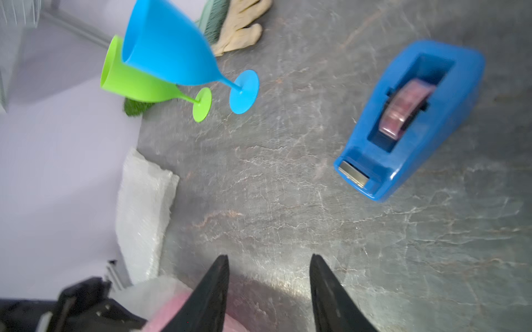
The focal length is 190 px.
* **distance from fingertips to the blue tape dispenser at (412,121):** 13.6 cm.
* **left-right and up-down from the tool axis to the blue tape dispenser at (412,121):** Right by 10.4 cm, then up by 5.2 cm.
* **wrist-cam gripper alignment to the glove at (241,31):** Left by 5.2 cm, then up by 13.5 cm.
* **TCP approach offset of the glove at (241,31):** 34.8 cm.
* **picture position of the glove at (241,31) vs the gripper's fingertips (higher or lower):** Higher.
